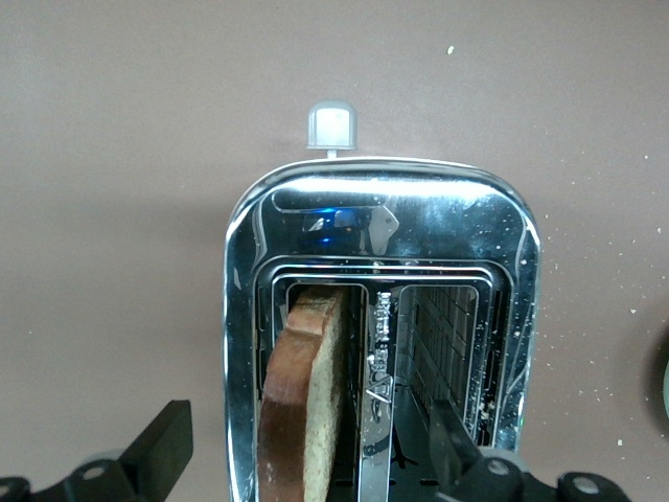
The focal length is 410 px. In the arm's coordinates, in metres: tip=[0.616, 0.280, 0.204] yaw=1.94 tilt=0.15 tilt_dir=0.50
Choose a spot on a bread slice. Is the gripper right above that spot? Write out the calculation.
Bread slice: pixel (303, 389)
Going straight down, the gripper lands at: (312, 408)
Error right in the picture ≈ -0.002 m
Error up in the picture ≈ 0.015 m
Picture right, in the arm's axes = (cos(yaw), sin(yaw)) = (cos(1.94), sin(1.94)) = (-0.361, 0.933)
Picture up, in the arm's axes = (-sin(yaw), cos(yaw)) = (-0.933, -0.361)
Move = error right × picture right + error up × picture up = -0.002 × (-0.361, 0.933) + 0.015 × (-0.933, -0.361) = (-0.013, -0.007) m
Target = tip + move = (0.616, 0.280) + (-0.013, -0.007) = (0.603, 0.273) m
Length of the move = √((-0.013)² + (-0.007)²) = 0.015 m
Lined up (within 0.02 m)? 0.015 < 0.02, so yes
